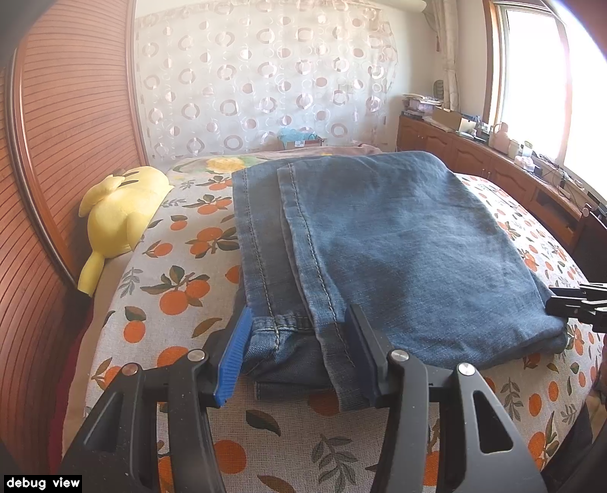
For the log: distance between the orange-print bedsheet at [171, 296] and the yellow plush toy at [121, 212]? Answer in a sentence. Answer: Measured point to point, the orange-print bedsheet at [171, 296] and the yellow plush toy at [121, 212] are 0.416 meters apart.
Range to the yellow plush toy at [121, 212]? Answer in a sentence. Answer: Seen from the camera, the yellow plush toy at [121, 212] lies at a depth of 0.416 meters.
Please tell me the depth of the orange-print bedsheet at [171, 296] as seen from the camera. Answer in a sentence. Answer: From where the picture was taken, the orange-print bedsheet at [171, 296] is about 0.160 meters away.
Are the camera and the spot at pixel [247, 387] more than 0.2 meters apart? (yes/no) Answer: No.
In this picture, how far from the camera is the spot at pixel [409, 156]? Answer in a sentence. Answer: The spot at pixel [409, 156] is at a depth of 0.224 meters.
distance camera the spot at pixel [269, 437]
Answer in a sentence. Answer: The camera's distance to the spot at pixel [269, 437] comes out to 0.091 meters.
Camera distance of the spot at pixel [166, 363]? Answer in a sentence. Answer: The spot at pixel [166, 363] has a depth from the camera of 0.118 meters.
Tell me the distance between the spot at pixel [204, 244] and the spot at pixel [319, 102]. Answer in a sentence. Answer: The 3D distance between the spot at pixel [204, 244] and the spot at pixel [319, 102] comes to 1.893 meters.
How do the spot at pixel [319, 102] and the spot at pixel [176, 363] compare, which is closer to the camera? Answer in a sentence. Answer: In this photo, of the spot at pixel [319, 102] and the spot at pixel [176, 363], the one closer to the camera is the spot at pixel [176, 363].
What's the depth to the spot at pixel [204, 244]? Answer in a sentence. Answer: The z-distance from the camera to the spot at pixel [204, 244] is 0.208 meters.
